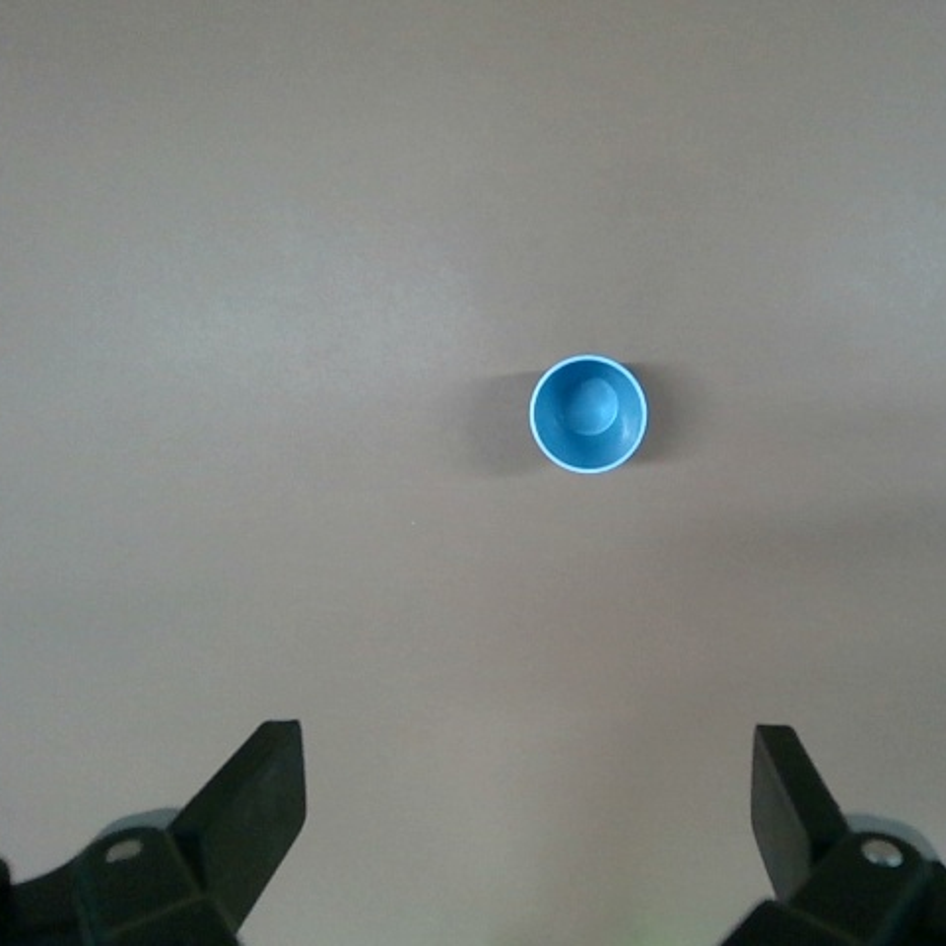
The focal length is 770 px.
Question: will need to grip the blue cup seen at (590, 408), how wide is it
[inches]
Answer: 3.4

